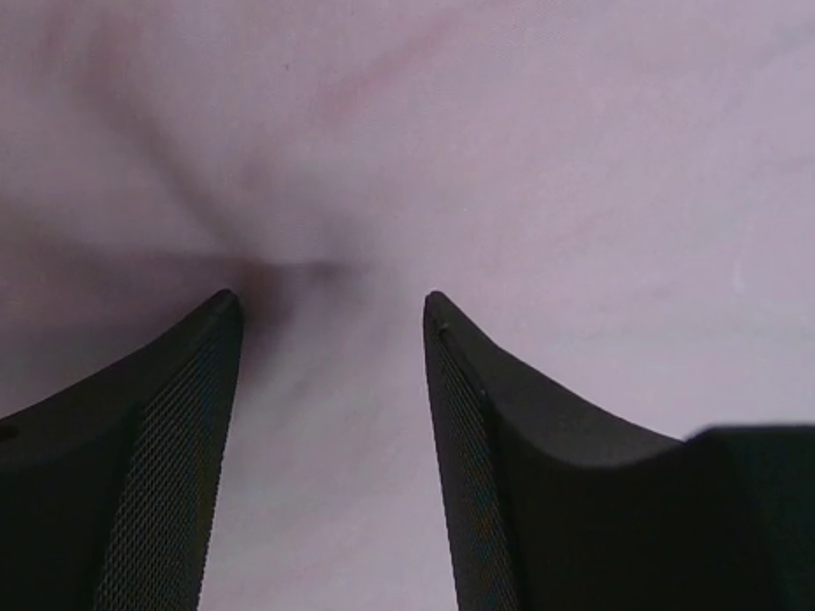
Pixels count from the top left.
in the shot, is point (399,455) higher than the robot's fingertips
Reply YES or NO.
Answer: NO.
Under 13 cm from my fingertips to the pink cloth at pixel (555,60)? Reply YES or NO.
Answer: YES.
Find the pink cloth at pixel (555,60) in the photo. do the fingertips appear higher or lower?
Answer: Lower.
